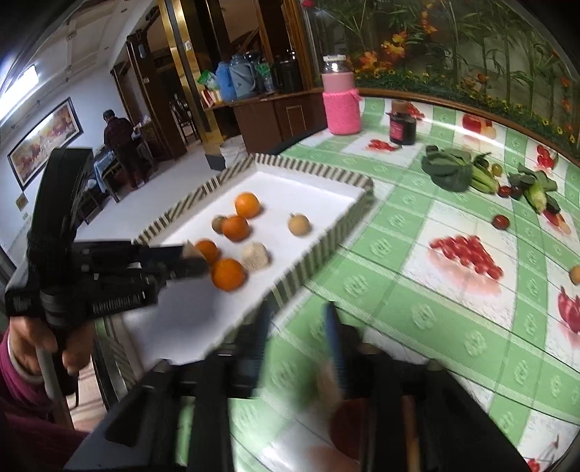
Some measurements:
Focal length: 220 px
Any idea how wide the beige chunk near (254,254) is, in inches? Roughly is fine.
1 inch
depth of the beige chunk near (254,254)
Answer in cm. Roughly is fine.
21 centimetres
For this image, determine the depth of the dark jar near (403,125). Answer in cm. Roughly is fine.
35 centimetres
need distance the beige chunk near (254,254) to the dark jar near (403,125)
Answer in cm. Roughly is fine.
37 centimetres
